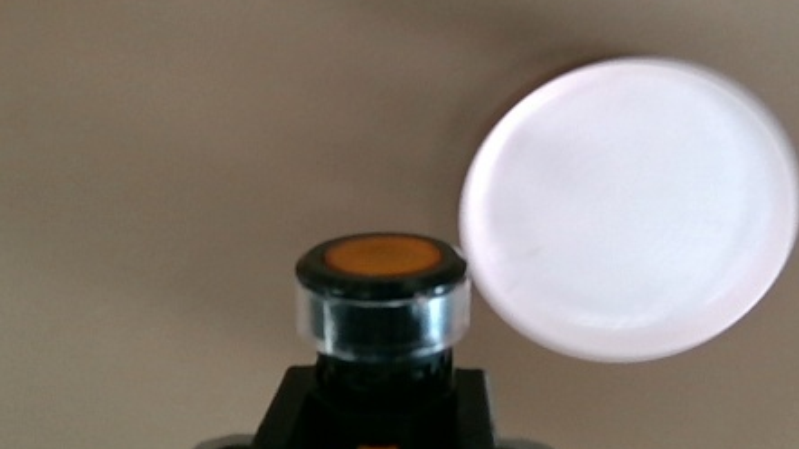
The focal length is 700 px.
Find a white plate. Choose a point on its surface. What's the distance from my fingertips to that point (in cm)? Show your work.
Where the fingertips would meet: pixel (390, 411), depth ~ 16.4 cm
White plate: pixel (631, 200), depth ~ 40.1 cm
Forward = object depth - fingertip depth = 40.1 - 16.4 = 23.7 cm
Right of the fingertips ~ 12.3 cm
Down from the fingertips ~ -3.5 cm
Total distance = sqrt(forward**2 + right**2 + down**2) = sqrt(23.7**2 + 12.3**2 + (-3.5)**2) = 26.9 cm
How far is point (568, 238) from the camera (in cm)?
41.4
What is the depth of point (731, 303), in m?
0.41
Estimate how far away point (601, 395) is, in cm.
45.6
